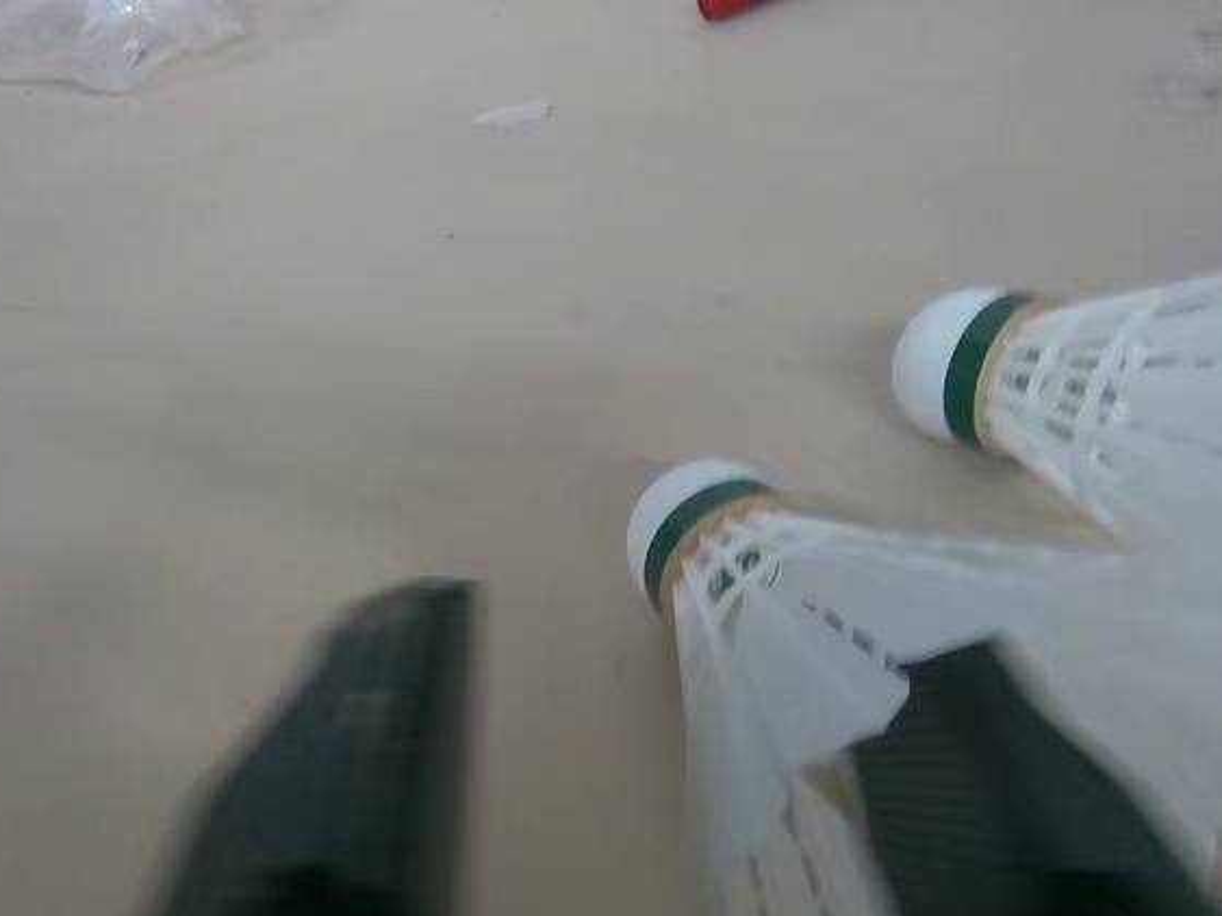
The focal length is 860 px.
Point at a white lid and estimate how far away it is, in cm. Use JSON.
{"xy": [927, 346], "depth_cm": 14.4}
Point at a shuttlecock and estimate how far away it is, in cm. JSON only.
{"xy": [1118, 396], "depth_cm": 11.8}
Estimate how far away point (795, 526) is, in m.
0.118
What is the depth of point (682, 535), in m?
0.122
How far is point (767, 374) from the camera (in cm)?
16.9
